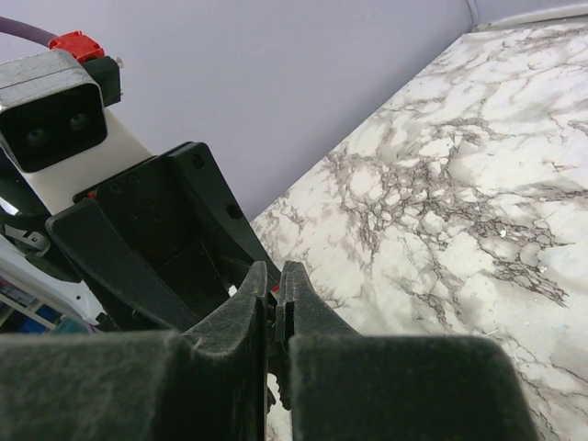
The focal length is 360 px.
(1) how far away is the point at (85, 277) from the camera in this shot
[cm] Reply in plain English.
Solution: Looking through the camera, the point at (85, 277) is about 16.1 centimetres away.
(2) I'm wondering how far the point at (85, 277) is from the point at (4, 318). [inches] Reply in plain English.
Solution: The real-world distance between the point at (4, 318) and the point at (85, 277) is approximately 93.5 inches.
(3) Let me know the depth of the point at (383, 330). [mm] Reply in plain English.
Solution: Relative to the camera, the point at (383, 330) sits at a depth of 354 millimetres.
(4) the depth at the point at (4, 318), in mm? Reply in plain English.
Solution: In camera coordinates, the point at (4, 318) has a depth of 1941 millimetres.
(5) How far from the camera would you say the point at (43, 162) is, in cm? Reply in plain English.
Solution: Measured from the camera, the point at (43, 162) is 16.2 centimetres away.
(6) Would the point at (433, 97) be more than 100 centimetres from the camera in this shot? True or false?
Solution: False.
